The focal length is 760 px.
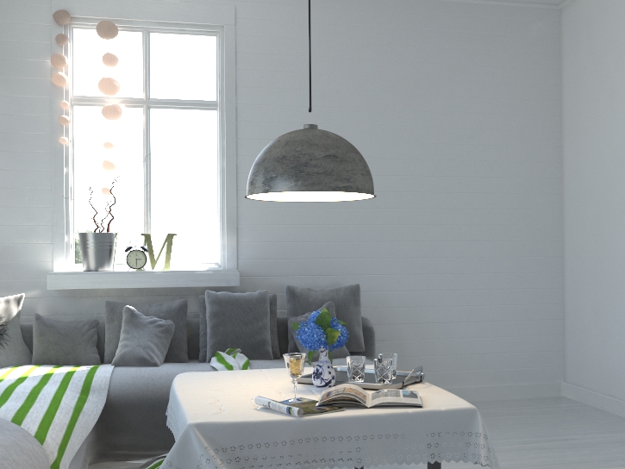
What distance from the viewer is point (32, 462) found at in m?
3.35

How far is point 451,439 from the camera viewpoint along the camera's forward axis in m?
2.92

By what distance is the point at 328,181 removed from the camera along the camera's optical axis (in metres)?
3.23

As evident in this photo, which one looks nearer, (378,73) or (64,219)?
(64,219)

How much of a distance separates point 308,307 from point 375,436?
3.34m

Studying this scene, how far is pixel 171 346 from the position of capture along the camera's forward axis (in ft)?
19.4

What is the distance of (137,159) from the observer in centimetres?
655

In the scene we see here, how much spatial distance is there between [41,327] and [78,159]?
4.84 feet

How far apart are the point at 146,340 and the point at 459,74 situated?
144 inches

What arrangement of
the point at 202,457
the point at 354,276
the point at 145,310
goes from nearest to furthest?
the point at 202,457 < the point at 145,310 < the point at 354,276

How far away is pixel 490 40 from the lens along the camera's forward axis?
7051mm

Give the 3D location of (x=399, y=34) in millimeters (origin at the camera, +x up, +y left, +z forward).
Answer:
(1798, -787, 6902)

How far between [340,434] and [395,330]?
4035 mm

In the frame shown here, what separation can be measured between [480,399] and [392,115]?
2711mm

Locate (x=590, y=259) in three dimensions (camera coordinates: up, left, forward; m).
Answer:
(-0.21, -2.45, 6.59)

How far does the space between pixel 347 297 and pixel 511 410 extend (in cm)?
172

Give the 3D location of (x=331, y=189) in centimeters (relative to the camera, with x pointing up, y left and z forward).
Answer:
(19, -8, 323)

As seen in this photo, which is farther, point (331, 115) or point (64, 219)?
point (331, 115)

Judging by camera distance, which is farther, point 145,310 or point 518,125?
point 518,125

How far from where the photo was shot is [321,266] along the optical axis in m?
6.71

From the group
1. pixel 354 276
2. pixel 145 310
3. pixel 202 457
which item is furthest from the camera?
pixel 354 276

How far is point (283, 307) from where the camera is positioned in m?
6.64

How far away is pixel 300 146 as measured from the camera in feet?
10.8
